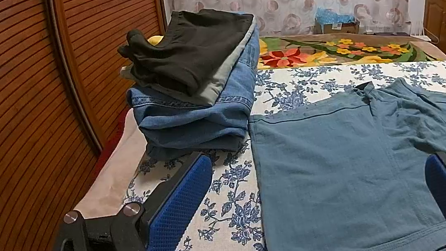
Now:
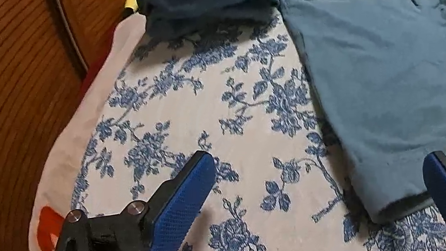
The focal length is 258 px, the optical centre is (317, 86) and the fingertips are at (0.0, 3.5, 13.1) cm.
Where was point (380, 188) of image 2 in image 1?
out of view
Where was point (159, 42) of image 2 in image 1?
[158, 161]
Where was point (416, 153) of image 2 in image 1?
out of view
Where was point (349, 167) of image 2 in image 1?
out of view
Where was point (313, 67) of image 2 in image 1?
[264, 193]
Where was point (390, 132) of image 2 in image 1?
[314, 245]
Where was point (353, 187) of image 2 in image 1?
out of view
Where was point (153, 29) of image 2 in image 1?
[151, 152]
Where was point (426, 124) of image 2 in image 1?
[347, 238]
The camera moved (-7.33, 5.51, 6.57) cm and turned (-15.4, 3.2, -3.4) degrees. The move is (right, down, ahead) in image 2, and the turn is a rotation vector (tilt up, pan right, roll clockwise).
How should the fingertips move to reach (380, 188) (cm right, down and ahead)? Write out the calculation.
In image 1: out of view, so can't triangulate
Depth ≈ 12.5 cm
Right of the camera ≈ 3.3 cm
Down from the camera ≈ 5.4 cm
Offset = (right, down, depth) − fingertips = (3.3, 5.4, 12.5) − (0.0, 3.5, 13.1) = (3.3, 1.9, -0.6) cm
Between the fingers? maybe
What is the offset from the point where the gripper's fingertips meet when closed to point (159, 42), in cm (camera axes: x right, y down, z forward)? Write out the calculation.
In image 1: (158, 161)
Lens distortion: too large to triangulate
Depth ≈ 23.2 cm
Right of the camera ≈ -16.7 cm
Down from the camera ≈ -4.6 cm
Offset = (right, down, depth) − fingertips = (-16.7, -4.6, 23.2) − (0.0, 3.5, 13.1) = (-16.7, -8.1, 10.1) cm
Between the fingers? no
